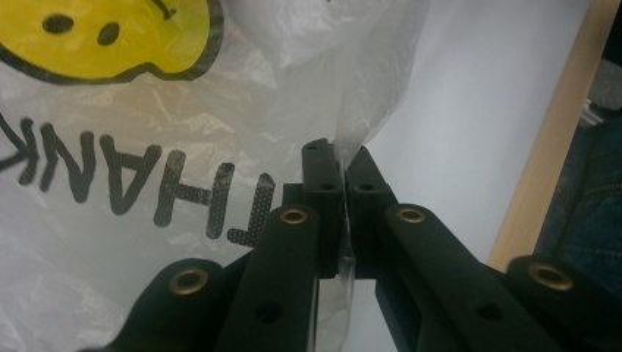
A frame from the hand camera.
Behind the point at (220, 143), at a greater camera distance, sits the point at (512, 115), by 5 centimeters.
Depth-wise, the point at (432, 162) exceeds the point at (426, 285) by 17 centimeters.
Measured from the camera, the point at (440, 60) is 27 centimeters away.
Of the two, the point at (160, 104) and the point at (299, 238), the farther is the point at (160, 104).
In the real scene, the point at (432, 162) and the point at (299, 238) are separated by 18 centimeters, point to point.
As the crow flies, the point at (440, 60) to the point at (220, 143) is 20 centimeters.
